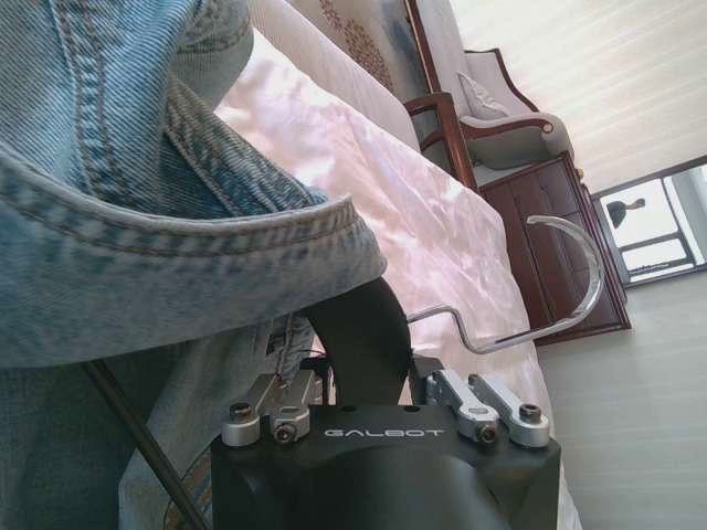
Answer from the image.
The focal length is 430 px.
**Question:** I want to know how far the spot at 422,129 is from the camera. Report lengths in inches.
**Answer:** 123.3 inches

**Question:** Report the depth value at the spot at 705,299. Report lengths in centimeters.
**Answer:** 268.8 centimeters

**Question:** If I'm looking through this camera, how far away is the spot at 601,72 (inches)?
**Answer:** 120.9 inches

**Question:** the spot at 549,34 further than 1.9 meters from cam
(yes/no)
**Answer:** Yes

